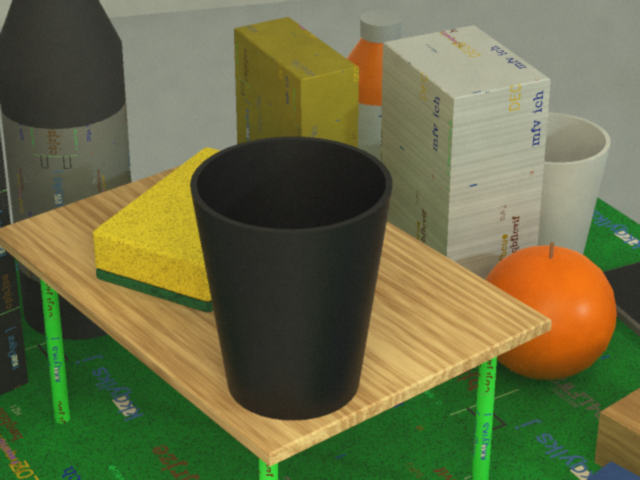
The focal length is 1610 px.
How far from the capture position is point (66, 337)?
3.376ft

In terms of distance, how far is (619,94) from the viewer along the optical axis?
343.5cm

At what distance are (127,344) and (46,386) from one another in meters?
0.193

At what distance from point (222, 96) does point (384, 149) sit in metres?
2.398

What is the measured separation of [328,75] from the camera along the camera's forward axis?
97.3 cm

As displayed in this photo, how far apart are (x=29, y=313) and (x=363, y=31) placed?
30.8 cm

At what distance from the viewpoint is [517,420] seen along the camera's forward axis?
956 millimetres

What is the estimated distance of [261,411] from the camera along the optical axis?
0.750 meters

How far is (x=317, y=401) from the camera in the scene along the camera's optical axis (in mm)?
745

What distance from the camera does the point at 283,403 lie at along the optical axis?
743mm

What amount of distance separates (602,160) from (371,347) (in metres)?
0.321

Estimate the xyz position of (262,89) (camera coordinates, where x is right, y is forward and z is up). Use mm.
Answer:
(-36, 1017, 95)

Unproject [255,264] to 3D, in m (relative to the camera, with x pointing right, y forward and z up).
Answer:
(-0.028, 0.696, -0.011)

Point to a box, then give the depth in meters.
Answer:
(464, 144), 0.968 meters

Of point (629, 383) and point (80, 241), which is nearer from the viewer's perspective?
point (80, 241)

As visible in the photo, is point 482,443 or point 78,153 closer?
point 482,443

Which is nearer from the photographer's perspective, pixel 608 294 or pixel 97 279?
pixel 97 279

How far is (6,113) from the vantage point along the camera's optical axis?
3.171 feet
